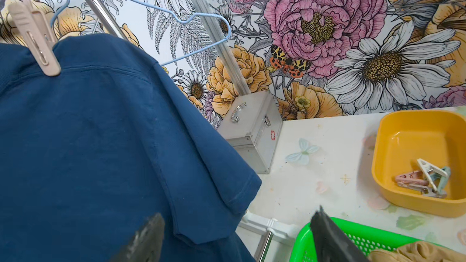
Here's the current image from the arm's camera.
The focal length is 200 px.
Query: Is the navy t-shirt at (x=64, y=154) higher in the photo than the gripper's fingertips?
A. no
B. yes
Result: B
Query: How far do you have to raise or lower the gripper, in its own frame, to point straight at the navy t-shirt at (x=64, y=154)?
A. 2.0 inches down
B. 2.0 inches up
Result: A
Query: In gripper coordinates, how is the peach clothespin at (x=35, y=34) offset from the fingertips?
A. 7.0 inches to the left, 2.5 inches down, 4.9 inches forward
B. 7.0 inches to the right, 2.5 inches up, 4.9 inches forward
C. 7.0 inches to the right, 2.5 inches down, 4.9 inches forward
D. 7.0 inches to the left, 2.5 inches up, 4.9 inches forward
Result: D
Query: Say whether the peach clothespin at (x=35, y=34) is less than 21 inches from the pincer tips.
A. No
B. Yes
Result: B
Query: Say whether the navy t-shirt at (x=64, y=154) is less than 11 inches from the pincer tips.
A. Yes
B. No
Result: A
